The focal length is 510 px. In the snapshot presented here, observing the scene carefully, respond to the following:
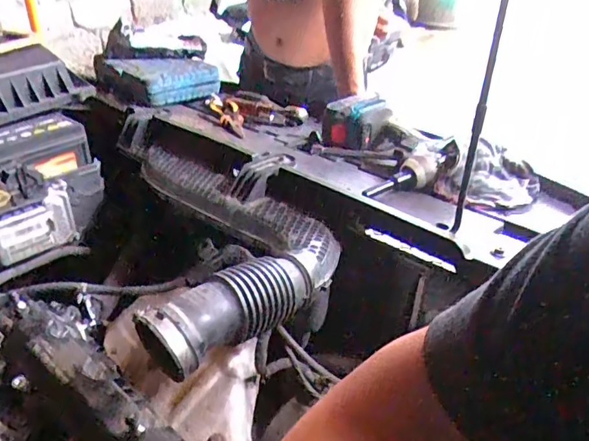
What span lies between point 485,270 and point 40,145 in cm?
70.4

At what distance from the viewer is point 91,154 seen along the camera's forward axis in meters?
0.89

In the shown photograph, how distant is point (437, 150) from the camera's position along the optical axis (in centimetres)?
70.8

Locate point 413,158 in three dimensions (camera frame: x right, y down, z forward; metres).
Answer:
(0.165, -0.086, 0.705)

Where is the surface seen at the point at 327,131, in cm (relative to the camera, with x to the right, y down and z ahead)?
(5.2, -14.1, 80.6)

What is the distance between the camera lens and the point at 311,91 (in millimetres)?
1303

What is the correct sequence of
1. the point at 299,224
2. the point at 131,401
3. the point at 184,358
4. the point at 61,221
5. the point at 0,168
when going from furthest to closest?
the point at 61,221 → the point at 0,168 → the point at 299,224 → the point at 131,401 → the point at 184,358

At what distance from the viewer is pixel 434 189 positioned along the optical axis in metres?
0.70

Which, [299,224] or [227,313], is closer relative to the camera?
[227,313]

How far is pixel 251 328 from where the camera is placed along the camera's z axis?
47.5 centimetres

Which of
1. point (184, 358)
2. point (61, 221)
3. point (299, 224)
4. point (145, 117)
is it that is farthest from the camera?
point (145, 117)

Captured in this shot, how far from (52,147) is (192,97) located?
0.29 meters

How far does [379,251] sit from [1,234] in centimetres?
55.6

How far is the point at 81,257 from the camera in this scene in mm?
886

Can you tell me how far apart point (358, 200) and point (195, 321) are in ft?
0.98

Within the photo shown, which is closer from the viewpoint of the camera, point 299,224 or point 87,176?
point 299,224

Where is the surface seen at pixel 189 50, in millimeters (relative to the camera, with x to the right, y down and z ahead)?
(-226, -366, 1088)

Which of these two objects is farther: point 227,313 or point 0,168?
point 0,168

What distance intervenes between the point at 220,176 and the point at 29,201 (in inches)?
11.33

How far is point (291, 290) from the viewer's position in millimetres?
528

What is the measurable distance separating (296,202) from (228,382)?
0.27 metres

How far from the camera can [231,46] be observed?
9.056 ft

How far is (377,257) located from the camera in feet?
2.26
